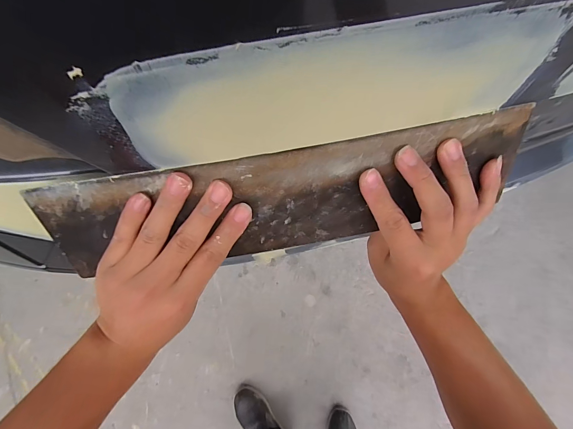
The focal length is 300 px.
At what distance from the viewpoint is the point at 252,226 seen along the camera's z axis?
9.58 inches

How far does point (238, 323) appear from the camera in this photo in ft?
3.46

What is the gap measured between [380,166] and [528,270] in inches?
48.14

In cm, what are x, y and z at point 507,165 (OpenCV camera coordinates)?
(17.9, -4.0, 24.4)

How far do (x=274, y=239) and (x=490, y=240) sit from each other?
1129 mm

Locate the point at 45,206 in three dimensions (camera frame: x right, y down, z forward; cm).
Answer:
(-17.3, -0.5, 21.7)

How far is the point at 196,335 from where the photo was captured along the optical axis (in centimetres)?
102.6

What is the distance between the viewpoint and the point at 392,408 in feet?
3.30

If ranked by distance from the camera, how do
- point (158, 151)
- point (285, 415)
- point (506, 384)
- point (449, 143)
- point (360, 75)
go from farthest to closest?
point (285, 415)
point (506, 384)
point (449, 143)
point (158, 151)
point (360, 75)

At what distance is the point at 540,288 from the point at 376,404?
0.72m

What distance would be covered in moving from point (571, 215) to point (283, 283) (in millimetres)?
1061

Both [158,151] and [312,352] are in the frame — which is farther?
[312,352]

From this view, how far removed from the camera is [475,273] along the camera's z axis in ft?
3.56

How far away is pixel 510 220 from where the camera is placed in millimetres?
1107

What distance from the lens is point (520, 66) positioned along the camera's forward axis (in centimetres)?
17.5

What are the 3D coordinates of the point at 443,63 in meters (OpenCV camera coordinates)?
(0.084, -0.081, 0.162)

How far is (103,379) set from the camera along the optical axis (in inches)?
9.39

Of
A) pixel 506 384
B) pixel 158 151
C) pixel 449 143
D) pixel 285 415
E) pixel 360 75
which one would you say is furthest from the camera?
pixel 285 415

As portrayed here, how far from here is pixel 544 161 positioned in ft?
2.03

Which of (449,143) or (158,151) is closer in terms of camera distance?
(158,151)

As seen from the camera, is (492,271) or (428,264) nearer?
(428,264)

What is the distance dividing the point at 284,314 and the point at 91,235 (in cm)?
91.7

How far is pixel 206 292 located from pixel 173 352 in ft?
0.72
